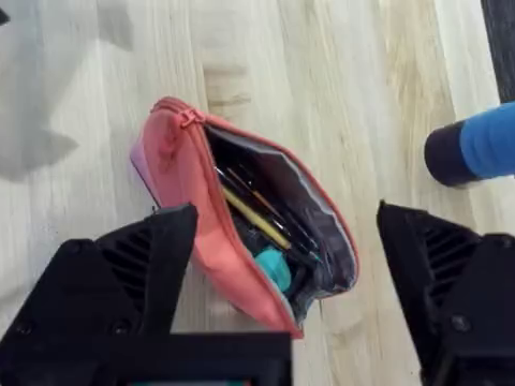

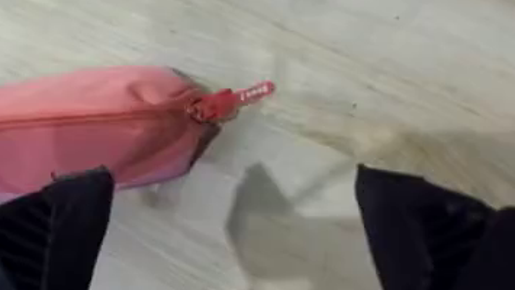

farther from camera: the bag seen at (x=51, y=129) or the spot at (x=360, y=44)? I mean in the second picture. the spot at (x=360, y=44)
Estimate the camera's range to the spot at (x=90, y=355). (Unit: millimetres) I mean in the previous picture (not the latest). 99 mm or so.
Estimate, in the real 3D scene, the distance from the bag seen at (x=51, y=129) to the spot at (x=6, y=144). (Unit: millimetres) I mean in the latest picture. Just about 34 mm.
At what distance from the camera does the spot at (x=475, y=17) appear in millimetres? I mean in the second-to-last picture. Around 521 mm.
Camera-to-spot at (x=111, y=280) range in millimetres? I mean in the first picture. Depth: 128 mm.
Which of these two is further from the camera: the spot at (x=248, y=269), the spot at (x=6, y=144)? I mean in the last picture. The spot at (x=248, y=269).
